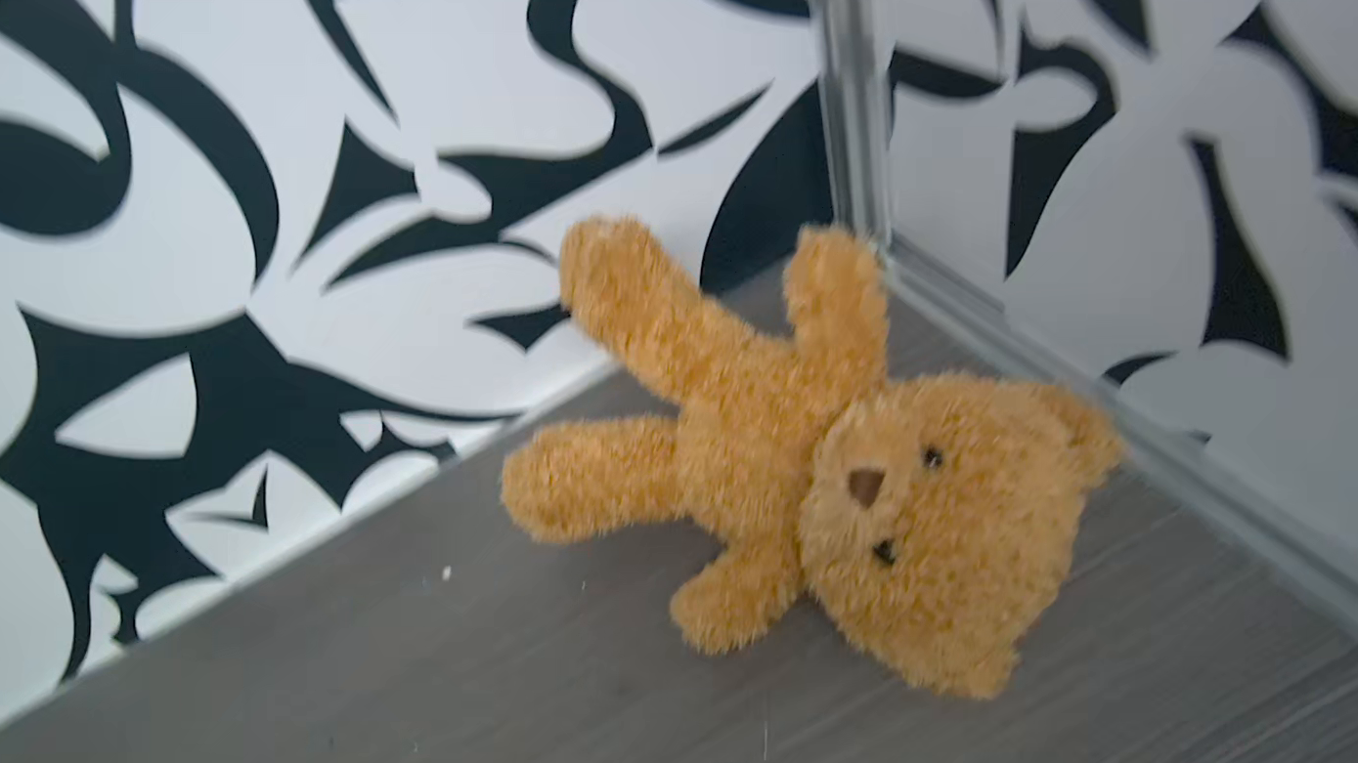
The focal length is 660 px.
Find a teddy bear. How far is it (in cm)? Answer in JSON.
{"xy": [875, 493], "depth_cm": 28.7}
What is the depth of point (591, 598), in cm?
43.0
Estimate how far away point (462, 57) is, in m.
0.446
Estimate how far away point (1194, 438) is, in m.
0.385
